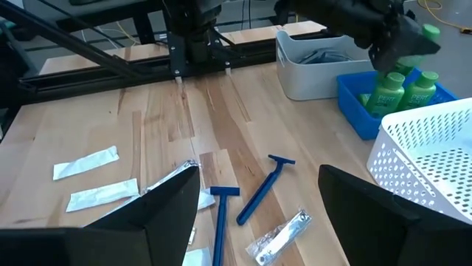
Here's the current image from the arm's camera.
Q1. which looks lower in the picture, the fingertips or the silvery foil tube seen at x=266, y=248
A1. The silvery foil tube seen at x=266, y=248 is lower in the picture.

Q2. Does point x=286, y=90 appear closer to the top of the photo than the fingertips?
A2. Yes.

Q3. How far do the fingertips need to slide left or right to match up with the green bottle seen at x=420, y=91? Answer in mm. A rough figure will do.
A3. Close to 242 mm to the right.

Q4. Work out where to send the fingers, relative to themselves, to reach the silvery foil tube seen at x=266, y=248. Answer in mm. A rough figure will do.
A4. You'd move 17 mm to the right, 158 mm down and 109 mm forward.

